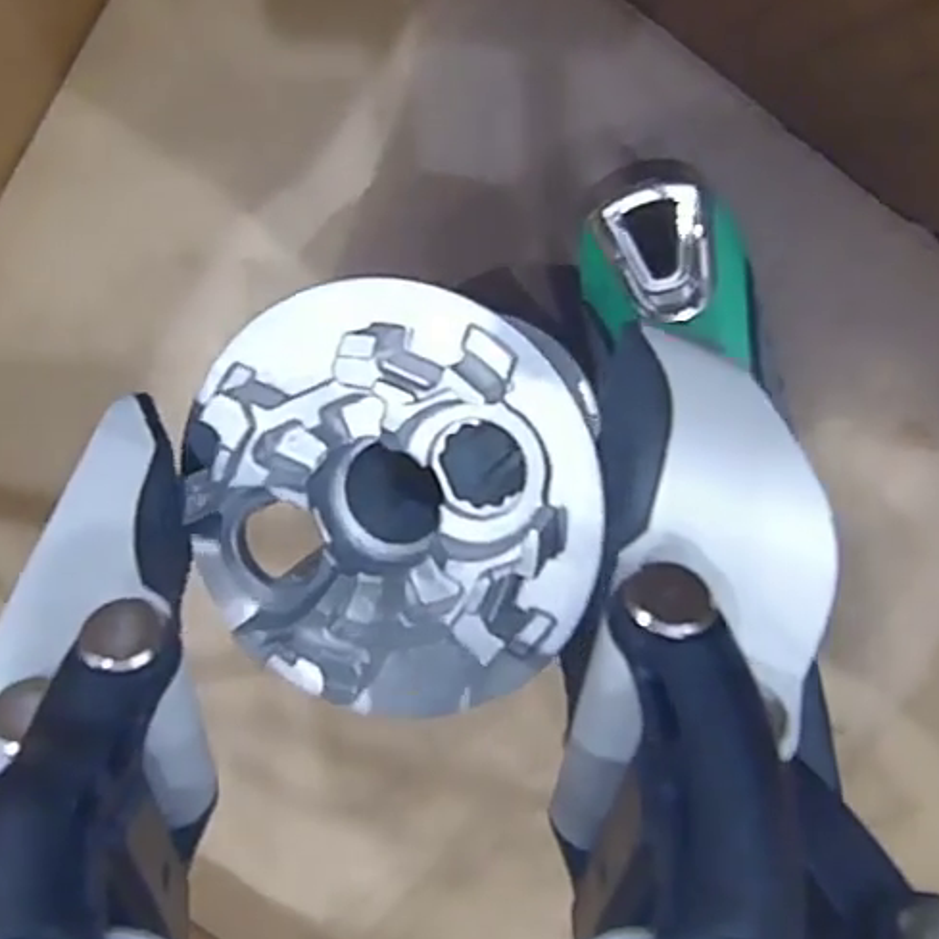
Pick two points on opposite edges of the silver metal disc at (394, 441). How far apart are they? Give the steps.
True size ≈ 5.4 cm
Edges: (394, 277), (394, 715)
Apparent size = 715 - 277 = 438 px
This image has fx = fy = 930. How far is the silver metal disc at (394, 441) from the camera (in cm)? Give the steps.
Distance = focal length * true size / apparent size = 930 * 5.4 / 438 = 11.5 cm
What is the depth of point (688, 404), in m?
0.10
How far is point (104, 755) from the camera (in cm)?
7.7
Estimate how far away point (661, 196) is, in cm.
15.2
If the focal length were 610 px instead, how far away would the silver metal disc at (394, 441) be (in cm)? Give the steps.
Distance = focal length * true size / apparent size = 610 * 5.4 / 438 = 7.5 cm
